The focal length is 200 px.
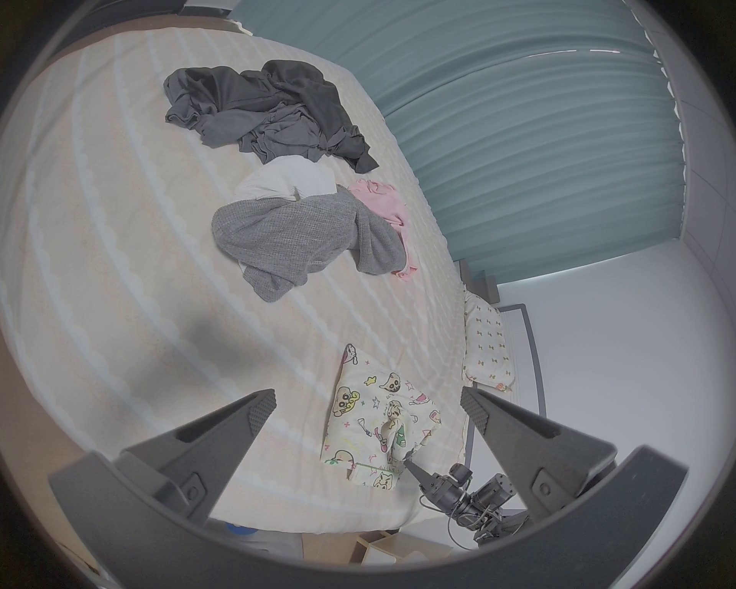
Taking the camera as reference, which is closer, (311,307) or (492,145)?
(311,307)

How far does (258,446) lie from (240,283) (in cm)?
20.0

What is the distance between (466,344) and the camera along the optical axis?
3.594 feet

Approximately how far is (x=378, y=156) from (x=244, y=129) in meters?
0.574

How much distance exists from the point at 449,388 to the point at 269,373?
2.443ft

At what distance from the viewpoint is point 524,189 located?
1047 mm

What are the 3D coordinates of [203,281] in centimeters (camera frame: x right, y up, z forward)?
(-18.3, 1.5, 18.2)

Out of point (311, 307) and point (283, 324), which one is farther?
point (311, 307)

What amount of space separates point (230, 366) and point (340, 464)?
9.05 inches

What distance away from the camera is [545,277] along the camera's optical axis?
1415mm

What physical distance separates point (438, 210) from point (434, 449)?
4.771 ft

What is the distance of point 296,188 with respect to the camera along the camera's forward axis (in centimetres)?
23.8

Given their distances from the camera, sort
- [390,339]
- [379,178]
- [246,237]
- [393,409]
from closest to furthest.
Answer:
[246,237], [393,409], [390,339], [379,178]

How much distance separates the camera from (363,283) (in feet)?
1.389

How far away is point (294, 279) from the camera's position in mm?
246

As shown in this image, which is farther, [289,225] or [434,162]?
[434,162]

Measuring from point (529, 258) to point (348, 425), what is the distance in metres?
1.905

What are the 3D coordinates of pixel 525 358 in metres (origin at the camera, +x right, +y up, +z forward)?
(1.050, -0.426, 1.067)

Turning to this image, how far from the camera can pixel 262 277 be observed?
0.226m

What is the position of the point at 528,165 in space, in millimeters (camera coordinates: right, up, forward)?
(1049, 848, 925)

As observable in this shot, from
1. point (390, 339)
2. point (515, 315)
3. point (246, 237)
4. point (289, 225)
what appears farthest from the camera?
point (515, 315)

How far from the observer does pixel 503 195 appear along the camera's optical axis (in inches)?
44.74

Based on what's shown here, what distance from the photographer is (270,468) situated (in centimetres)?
18.2
